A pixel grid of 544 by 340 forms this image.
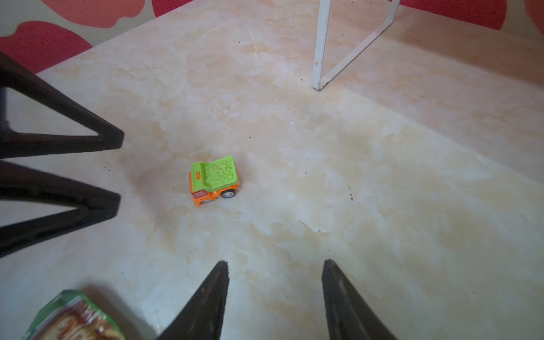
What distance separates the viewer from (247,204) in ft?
0.60

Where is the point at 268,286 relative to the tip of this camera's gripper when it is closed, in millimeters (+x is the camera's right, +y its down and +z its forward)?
(-3, 41, 54)

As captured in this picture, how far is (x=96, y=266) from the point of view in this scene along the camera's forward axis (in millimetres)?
167

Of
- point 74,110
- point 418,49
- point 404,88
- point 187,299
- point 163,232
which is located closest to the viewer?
point 74,110

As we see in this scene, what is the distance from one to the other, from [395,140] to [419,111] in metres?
0.05

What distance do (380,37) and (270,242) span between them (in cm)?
33.3

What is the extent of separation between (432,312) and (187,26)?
516 millimetres

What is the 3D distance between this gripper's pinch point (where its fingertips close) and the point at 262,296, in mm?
69

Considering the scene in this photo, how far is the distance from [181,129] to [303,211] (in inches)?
6.99

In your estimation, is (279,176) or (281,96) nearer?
(279,176)

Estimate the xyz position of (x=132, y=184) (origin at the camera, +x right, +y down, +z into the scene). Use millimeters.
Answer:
(-154, 23, 205)

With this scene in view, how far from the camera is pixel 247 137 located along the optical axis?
0.739 ft

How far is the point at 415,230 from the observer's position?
15.9cm

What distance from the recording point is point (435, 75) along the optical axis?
0.818 ft

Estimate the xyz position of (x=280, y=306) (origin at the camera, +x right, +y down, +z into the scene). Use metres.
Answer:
(0.004, 0.101, 0.142)

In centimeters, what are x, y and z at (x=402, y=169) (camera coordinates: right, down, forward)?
(12.6, 0.8, 18.8)

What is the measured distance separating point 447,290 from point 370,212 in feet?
0.22

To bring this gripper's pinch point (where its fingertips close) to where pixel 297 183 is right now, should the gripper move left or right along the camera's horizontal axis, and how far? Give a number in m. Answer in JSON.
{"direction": "right", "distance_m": 0.025}

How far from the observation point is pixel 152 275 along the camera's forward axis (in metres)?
0.16

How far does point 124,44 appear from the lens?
36.4 centimetres

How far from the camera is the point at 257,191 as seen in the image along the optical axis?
0.622 feet

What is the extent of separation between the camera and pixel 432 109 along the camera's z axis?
221 mm

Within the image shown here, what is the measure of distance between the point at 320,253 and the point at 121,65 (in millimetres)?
415

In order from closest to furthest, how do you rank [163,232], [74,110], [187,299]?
[74,110], [187,299], [163,232]

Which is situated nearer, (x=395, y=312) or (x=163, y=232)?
(x=395, y=312)

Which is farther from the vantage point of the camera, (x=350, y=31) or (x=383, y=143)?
(x=350, y=31)

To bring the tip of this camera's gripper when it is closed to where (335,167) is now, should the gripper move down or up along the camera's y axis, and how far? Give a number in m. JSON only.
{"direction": "up", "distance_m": 0.045}
